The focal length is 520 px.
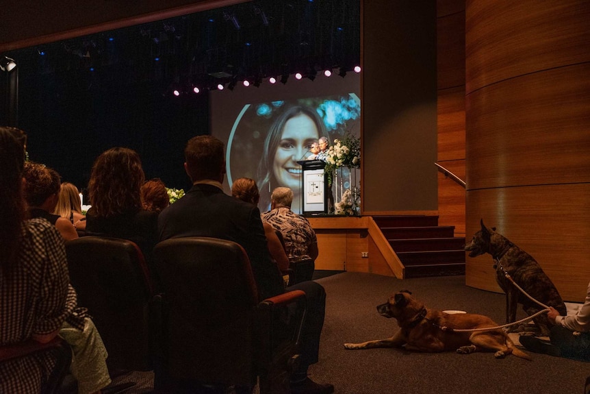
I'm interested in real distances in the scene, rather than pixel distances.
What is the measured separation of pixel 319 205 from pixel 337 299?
137 inches

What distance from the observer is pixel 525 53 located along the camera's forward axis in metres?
5.25

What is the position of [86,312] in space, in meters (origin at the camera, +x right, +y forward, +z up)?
(-0.63, 1.58, -0.35)

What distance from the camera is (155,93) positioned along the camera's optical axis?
13.6 m

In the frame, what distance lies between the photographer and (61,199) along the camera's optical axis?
3547 mm

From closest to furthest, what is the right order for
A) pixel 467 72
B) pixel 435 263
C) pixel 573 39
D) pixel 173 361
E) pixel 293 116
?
pixel 173 361, pixel 573 39, pixel 467 72, pixel 435 263, pixel 293 116

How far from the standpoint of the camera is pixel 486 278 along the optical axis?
227 inches

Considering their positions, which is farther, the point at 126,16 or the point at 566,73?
the point at 126,16

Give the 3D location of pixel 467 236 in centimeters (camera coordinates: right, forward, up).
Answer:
(199, 601, -46)

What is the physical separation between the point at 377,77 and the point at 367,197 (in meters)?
2.01

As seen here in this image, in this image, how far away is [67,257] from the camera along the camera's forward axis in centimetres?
202

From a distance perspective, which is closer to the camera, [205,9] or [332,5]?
[205,9]

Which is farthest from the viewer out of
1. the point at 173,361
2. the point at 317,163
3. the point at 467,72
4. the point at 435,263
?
the point at 317,163

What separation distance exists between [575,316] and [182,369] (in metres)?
1.91

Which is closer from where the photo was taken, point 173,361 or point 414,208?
point 173,361

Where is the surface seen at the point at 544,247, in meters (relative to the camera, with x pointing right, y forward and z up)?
(2.43, 5.06, -0.49)

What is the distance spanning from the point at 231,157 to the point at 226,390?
1093cm

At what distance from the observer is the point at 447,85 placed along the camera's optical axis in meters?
8.55

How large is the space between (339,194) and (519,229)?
13.8 ft

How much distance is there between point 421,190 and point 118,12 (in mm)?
5517

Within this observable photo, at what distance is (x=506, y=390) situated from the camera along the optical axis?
2615 mm

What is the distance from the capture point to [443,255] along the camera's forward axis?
7535 mm

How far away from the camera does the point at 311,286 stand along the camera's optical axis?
2418 millimetres
